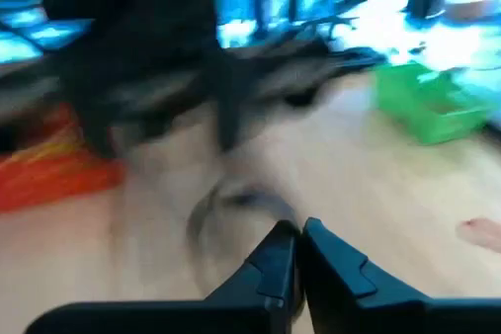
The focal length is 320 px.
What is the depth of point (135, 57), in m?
0.133
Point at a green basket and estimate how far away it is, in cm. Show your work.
Position in the image: (406, 98)
Endpoints: (379, 67), (468, 133)
Apparent size = √((468 - 379)² + (133 - 67)²) = 111 px
Actual size ≈ 15.8 cm
Depth = focal length · actual size / apparent size = 320 · 15.8 / 111 = 45.5 cm
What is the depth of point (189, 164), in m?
0.374
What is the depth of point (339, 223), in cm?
31.9
